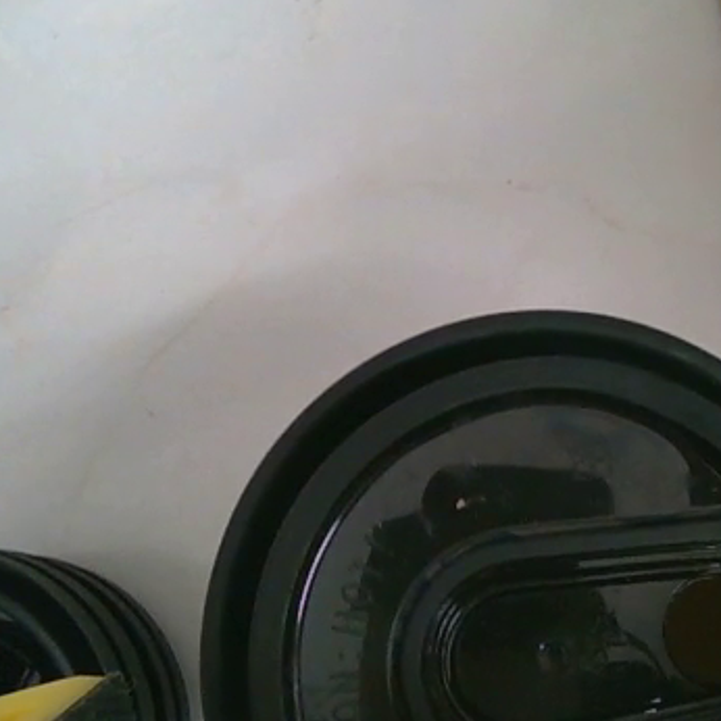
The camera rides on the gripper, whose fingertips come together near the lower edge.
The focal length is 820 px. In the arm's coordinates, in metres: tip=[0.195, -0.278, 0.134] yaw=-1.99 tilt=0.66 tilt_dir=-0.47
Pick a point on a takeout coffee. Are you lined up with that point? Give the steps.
Takeout coffee: pixel (544, 622)
Going straight down, the gripper lands at: (494, 706)
Gap right in the picture ≈ 0.008 m
Gap up in the picture ≈ 0.010 m
Picture right, in the arm's axes = (cos(yaw), sin(yaw)) = (cos(-1.99), sin(-1.99)) = (-0.407, -0.913)
Picture up, in the arm's axes = (-sin(yaw), cos(yaw)) = (0.913, -0.407)
Move = gap right × picture right + gap up × picture up = 0.008 × (-0.407, -0.913) + 0.010 × (0.913, -0.407) = (0.006, -0.011) m
Goal = tip + move = (0.195, -0.278) + (0.006, -0.011) = (0.201, -0.289) m
Length of the move = √(0.006² + (-0.011)²) = 0.013 m
Lined up (within 0.02 m)? 0.013 < 0.02, so yes
